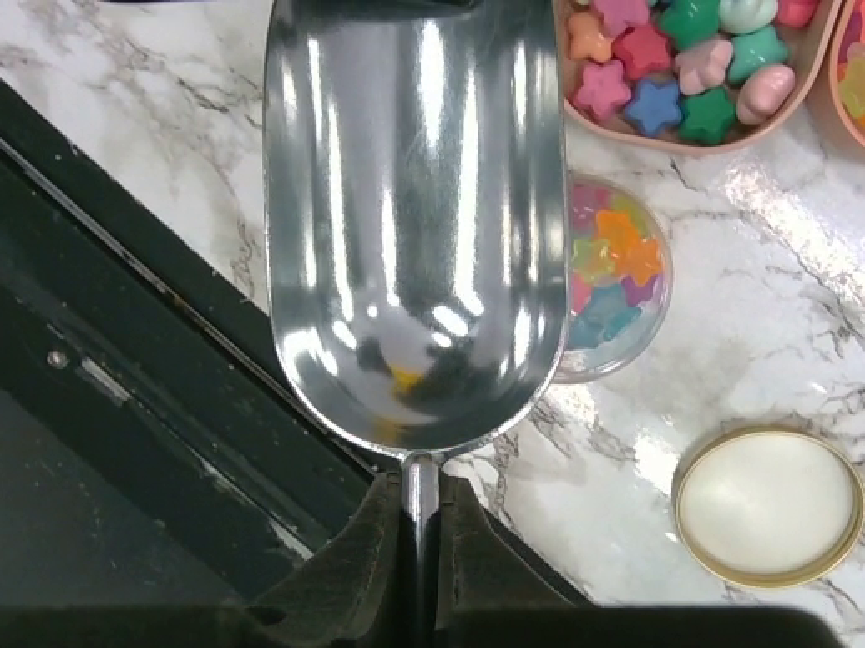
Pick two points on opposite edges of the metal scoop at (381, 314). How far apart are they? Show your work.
Real size: about 6.0 cm
Edges: (273, 316), (567, 312)
Apparent size = sqrt((567 - 273)^2 + (316 - 312)^2) = 294 px
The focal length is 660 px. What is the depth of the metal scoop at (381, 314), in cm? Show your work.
Distance from the camera = focal length * real size / apparent size = 660 * 6.0 / 294 = 13.5 cm
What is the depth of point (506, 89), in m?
0.134
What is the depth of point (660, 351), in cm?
31.7
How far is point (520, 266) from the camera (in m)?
0.136
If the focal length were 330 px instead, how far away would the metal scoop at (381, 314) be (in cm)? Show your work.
Distance from the camera = focal length * real size / apparent size = 330 * 6.0 / 294 = 6.7 cm
